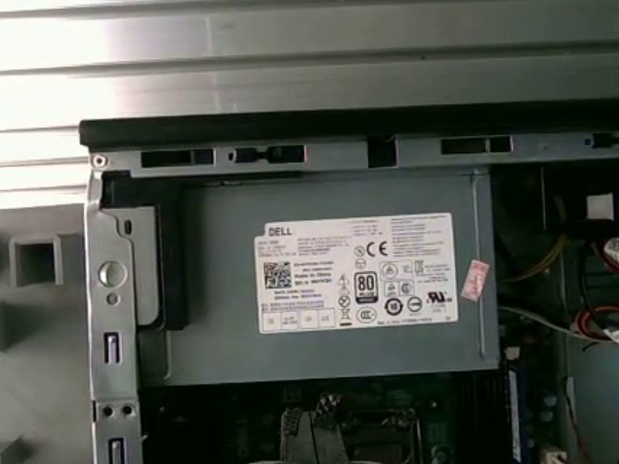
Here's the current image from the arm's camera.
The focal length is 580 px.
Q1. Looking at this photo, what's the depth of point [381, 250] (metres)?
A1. 0.224

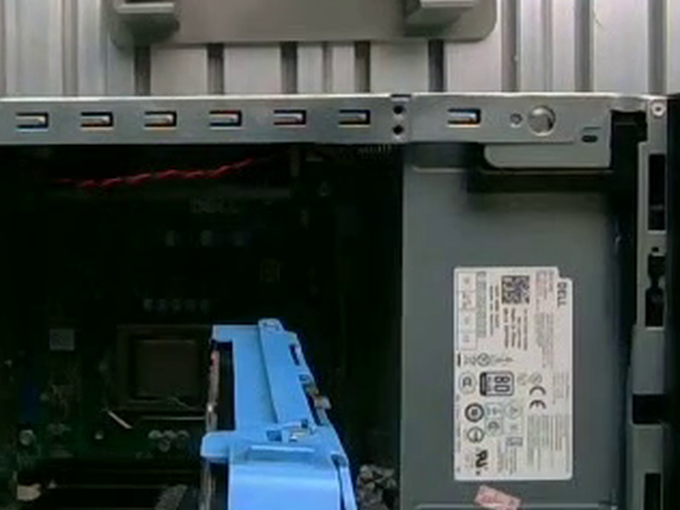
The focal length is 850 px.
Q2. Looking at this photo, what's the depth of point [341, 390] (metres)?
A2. 0.461

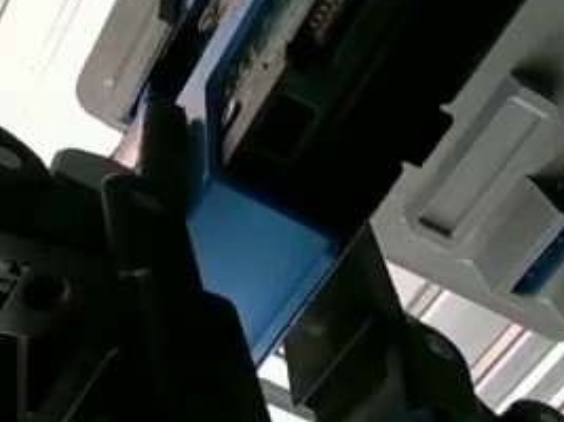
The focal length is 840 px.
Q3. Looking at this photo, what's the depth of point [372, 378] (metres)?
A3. 0.120

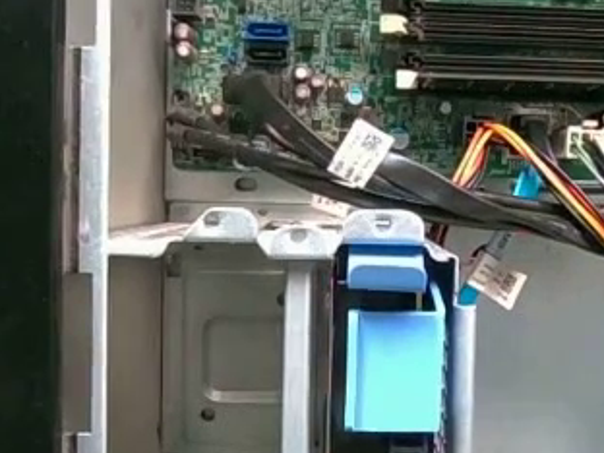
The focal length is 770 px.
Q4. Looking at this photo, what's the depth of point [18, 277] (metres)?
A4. 0.149

